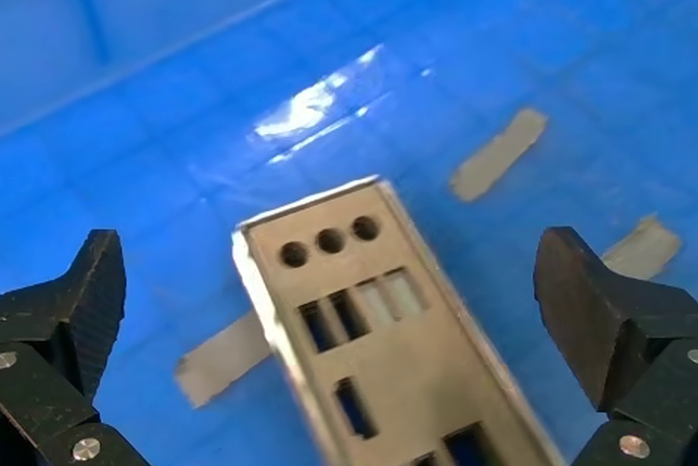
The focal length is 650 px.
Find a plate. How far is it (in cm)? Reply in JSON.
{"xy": [410, 361], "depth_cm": 15.0}
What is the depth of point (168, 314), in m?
0.17
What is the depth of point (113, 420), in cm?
15.7
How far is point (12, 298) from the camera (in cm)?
12.4
